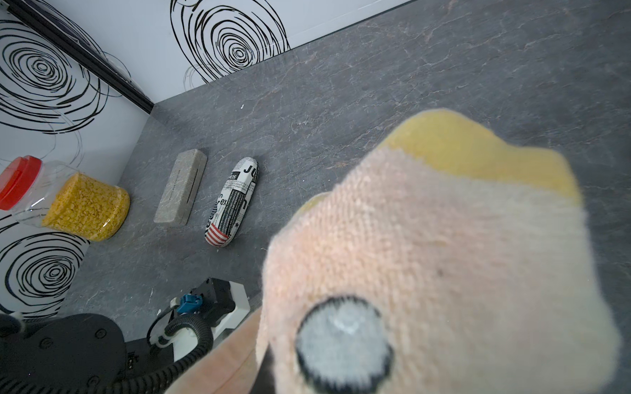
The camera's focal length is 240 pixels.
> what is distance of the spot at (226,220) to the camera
39.5 centimeters.
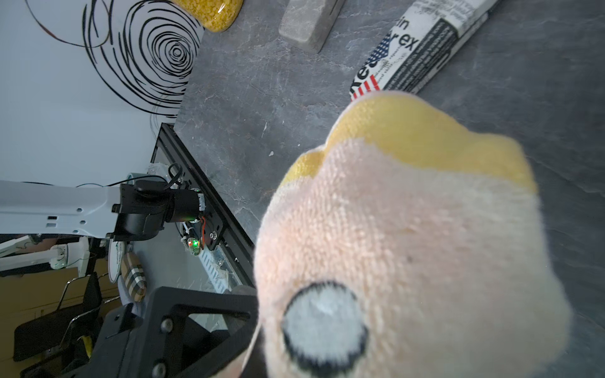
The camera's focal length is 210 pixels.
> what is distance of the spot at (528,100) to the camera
17.3 centimeters.
